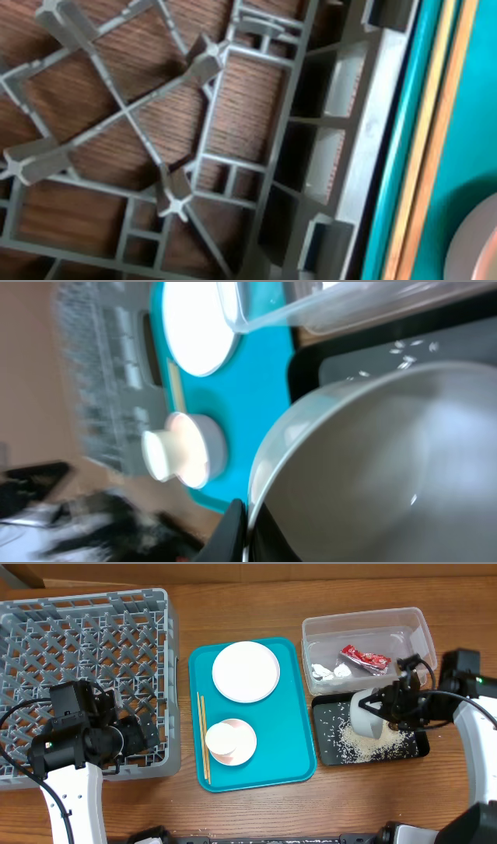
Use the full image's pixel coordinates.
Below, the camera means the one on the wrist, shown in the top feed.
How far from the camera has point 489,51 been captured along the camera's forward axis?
11.39 inches

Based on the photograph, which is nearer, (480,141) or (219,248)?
(219,248)

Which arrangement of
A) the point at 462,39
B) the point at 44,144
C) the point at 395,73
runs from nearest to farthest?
1. the point at 395,73
2. the point at 44,144
3. the point at 462,39

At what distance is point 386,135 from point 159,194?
121 millimetres

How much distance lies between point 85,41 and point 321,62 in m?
0.100

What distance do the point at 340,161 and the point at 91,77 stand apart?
0.137 m

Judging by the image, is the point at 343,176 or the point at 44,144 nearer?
the point at 343,176

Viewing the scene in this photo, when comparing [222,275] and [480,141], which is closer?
[222,275]

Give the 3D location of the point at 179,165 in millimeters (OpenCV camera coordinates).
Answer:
(-35, 13, 262)

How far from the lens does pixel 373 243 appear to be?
0.272 meters

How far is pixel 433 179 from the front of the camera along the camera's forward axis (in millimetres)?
281

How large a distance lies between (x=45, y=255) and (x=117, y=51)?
0.103 meters

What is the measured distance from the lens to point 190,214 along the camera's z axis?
9.86 inches

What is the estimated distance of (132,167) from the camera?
26.0 cm

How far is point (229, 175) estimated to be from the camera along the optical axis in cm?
25.9

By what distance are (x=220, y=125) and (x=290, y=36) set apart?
0.054m

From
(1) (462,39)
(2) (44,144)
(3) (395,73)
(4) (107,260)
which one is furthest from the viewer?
(1) (462,39)

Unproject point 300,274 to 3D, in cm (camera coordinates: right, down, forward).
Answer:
(1.9, 5.0, 19.4)

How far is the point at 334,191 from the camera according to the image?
18.1 centimetres

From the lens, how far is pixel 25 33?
0.251m

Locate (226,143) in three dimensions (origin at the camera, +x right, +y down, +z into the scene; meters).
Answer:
(-0.011, 0.002, 0.265)

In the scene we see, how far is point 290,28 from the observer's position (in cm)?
25.8

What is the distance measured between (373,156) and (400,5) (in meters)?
0.052
